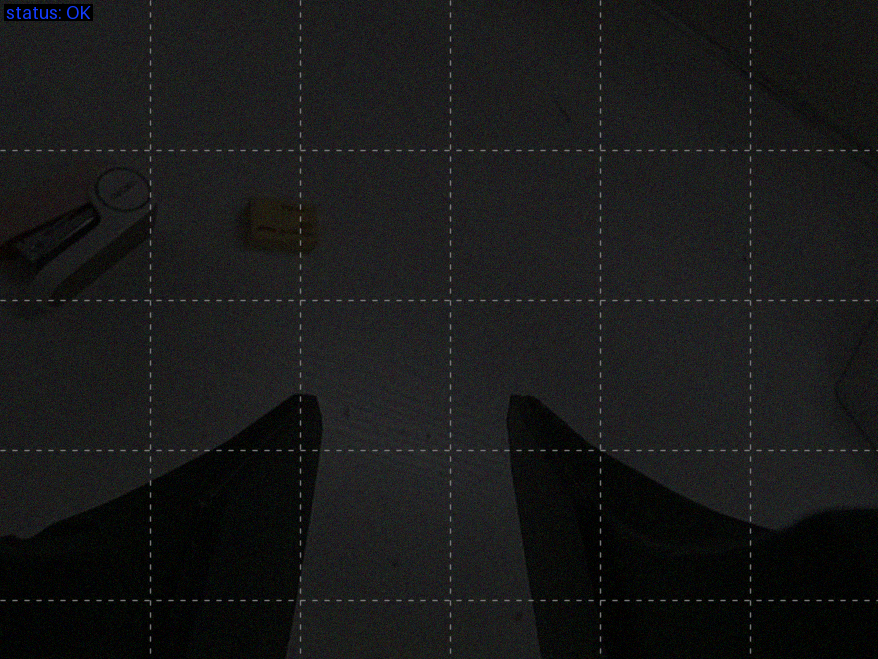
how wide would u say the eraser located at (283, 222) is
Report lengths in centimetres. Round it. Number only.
3

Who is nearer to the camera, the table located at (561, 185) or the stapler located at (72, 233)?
stapler

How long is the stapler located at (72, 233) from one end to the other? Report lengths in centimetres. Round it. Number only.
6

